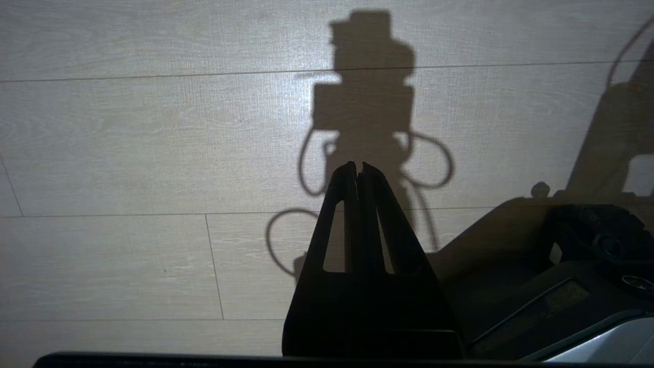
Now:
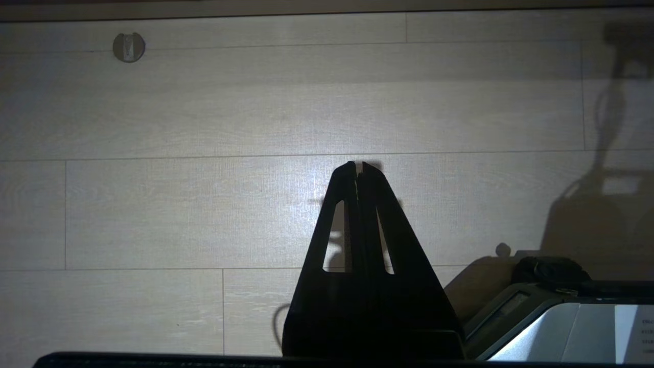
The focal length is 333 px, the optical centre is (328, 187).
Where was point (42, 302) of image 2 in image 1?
[9, 250]
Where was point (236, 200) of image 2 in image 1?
[210, 134]
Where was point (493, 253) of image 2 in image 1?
[528, 194]
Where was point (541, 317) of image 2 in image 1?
[609, 332]
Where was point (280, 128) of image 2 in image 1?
[259, 32]
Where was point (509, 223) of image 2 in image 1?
[555, 158]
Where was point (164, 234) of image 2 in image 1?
[129, 176]
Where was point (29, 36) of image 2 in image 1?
out of view
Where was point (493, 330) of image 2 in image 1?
[534, 328]
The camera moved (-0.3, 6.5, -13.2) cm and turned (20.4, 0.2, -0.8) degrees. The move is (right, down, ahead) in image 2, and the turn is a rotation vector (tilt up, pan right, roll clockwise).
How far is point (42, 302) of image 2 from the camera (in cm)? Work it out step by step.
In image 1: (9, 250)
Lens distortion: small
With the camera's turn undone = (9, 250) rotated by (-20.4, -0.2, 0.8) degrees = (-42, 383)
Parallax in x = -42 − 42 = -84 px
Pixels from centre = -42 − 328 = -370 px
Depth = (focal length × move right − pixels from centre × move ahead) / parallax = (333 × (-0.3) − (-370) × (-13.2)) / (-84) = (-99.9 − 4884) / (-84) = -4983.9 / (-84) = 59.3 cm
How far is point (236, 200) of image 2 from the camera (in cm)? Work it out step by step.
In image 1: (210, 134)
Lens distortion: small
With the camera's turn undone = (210, 134) rotated by (-20.4, -0.2, 0.8) degrees = (208, 252)
Parallax in y = 252 − 200 = 52 px
Pixels from centre = 252 − 187 = 65 px
Depth = (focal length × move down − pixels from centre × move ahead) / parallax = (333 × 6.5 − 65 × (-13.2)) / 52 = (2164.5 − (-858)) / 52 = 3022.5 / 52 = 58.1 cm
